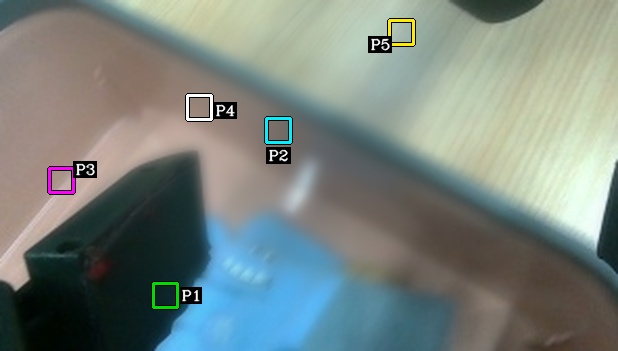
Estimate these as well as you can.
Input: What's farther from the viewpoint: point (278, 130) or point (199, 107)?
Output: point (199, 107)
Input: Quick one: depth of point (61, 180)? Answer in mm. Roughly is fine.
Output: 253 mm
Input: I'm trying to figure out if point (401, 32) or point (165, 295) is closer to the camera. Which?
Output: point (165, 295)
